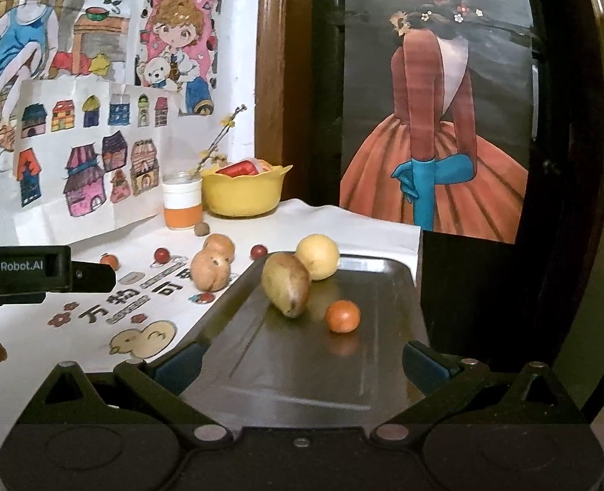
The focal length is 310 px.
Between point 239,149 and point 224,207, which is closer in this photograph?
point 224,207

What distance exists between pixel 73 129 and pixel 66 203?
115 millimetres

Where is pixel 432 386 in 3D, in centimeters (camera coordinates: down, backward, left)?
(4.8, -9.3, -4.6)

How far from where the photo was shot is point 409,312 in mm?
289

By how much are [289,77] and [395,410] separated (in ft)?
2.570

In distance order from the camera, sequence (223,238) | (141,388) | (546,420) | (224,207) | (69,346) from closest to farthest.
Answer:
(546,420) → (141,388) → (69,346) → (223,238) → (224,207)

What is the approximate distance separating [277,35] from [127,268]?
2.133 ft

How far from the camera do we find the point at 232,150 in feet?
2.635

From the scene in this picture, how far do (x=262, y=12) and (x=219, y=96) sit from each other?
264 mm

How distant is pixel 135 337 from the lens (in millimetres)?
261

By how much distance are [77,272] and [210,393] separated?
127 mm

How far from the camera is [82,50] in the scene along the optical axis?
0.327 meters

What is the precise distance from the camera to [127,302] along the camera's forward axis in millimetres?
322

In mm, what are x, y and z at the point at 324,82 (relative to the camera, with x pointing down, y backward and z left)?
(-503, -866, -70)

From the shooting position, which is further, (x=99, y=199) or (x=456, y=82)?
(x=456, y=82)

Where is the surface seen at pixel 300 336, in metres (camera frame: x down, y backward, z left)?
(0.083, -0.276, 0.002)

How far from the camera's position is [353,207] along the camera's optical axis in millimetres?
976

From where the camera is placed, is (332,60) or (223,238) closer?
(223,238)

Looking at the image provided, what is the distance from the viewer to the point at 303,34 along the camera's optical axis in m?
0.756

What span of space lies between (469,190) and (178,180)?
0.792 meters

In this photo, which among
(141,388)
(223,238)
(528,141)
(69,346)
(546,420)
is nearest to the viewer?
(546,420)

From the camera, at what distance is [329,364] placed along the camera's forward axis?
0.238 m

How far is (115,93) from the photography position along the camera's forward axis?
414 mm
